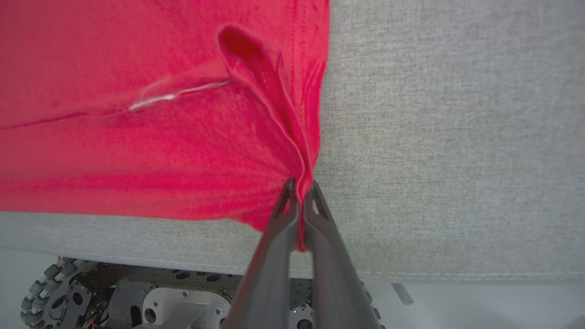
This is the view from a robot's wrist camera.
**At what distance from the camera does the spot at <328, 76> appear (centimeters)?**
about 11.0 centimeters

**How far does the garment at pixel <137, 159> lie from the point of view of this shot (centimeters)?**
about 12.3 centimeters

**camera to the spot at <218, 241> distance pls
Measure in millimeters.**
about 138 millimeters

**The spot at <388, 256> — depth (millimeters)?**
about 124 millimeters

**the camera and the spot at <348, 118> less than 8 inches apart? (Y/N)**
Y

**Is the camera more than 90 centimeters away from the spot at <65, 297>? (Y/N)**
N

